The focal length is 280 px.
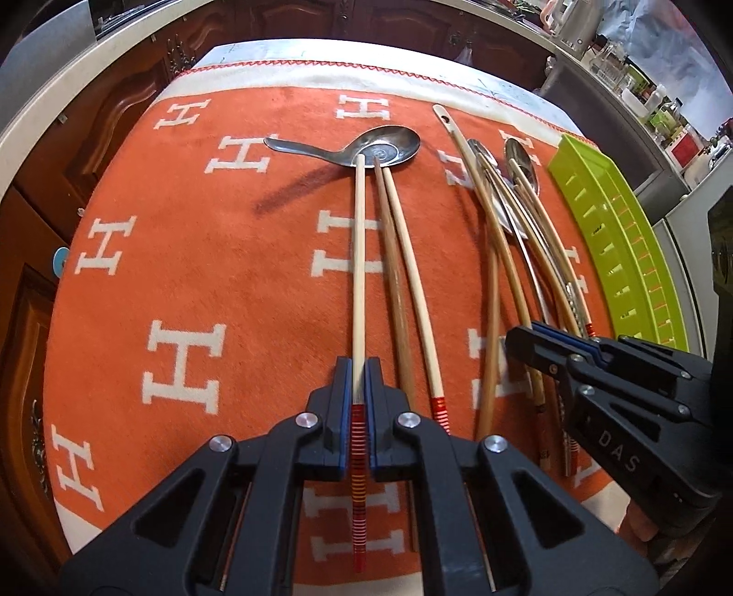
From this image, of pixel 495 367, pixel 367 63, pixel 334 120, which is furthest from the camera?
pixel 367 63

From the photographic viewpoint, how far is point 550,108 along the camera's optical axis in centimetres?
35.9

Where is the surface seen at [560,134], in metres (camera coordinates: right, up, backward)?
(0.302, 0.231, -0.296)

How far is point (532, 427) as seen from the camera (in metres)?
0.130

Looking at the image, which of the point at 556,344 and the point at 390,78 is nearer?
the point at 556,344

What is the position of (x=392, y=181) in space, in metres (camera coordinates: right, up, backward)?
(0.022, 0.071, -0.178)

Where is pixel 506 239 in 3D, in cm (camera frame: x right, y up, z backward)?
(10.5, 3.5, -18.0)

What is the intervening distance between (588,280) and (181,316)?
299 mm

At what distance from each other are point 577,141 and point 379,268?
0.911 ft

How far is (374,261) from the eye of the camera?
6.15 inches

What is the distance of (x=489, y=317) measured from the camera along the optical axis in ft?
0.496

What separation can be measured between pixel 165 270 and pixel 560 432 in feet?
0.861

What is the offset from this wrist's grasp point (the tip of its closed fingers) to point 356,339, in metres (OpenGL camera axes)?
(-0.001, 0.010, -0.002)

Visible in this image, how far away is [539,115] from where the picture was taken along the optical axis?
12.52 inches

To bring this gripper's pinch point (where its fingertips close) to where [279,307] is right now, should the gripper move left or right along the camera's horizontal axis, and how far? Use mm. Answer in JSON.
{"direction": "left", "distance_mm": 40}

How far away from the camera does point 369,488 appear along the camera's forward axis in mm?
109

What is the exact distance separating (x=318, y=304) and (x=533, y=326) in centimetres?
12.1

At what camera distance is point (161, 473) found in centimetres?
9.2

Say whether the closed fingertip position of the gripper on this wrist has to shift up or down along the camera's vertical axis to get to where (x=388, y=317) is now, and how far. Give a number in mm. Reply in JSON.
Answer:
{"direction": "up", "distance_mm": 19}

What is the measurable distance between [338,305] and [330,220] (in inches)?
2.07

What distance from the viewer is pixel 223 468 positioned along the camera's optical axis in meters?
0.056

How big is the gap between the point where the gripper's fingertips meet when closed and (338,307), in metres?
0.029

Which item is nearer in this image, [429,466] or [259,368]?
[429,466]

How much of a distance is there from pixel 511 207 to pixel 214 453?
0.710 feet

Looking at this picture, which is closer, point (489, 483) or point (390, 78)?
point (489, 483)

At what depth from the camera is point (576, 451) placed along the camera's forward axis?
117 millimetres

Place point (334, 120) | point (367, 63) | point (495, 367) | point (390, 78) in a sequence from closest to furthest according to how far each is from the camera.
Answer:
1. point (495, 367)
2. point (334, 120)
3. point (390, 78)
4. point (367, 63)
